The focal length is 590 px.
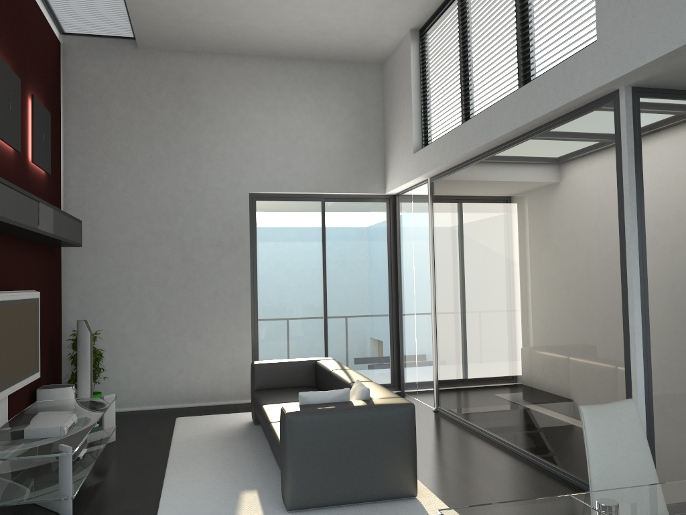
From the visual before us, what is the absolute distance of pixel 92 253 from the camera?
7236mm

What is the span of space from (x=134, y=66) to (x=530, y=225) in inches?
210

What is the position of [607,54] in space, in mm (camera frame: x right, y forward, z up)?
(1637, 3680, 1255)

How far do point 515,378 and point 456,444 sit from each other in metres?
0.87

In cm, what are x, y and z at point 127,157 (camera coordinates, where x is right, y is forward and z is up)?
(-268, 738, 124)

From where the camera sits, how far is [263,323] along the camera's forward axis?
7.77 metres

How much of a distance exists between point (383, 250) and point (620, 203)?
460cm

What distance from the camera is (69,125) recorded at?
7240mm

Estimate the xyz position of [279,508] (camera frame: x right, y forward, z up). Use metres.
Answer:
(-0.43, 3.96, -1.67)

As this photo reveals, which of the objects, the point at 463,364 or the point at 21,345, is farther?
the point at 463,364

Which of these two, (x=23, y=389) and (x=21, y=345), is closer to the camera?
(x=21, y=345)

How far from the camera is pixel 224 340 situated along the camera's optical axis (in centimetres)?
755

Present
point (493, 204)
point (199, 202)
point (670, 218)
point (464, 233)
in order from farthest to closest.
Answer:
1. point (199, 202)
2. point (464, 233)
3. point (493, 204)
4. point (670, 218)

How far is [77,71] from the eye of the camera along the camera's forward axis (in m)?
7.29

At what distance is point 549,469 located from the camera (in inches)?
182

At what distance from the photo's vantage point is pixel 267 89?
7828 mm

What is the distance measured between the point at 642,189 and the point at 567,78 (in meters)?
0.93

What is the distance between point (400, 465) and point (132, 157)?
17.1ft

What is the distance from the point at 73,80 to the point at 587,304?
21.0 ft

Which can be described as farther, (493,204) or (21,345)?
(493,204)

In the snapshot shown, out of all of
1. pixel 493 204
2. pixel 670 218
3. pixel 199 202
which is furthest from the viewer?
pixel 199 202

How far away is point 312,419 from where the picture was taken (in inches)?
155

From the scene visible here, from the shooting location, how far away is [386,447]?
402 cm
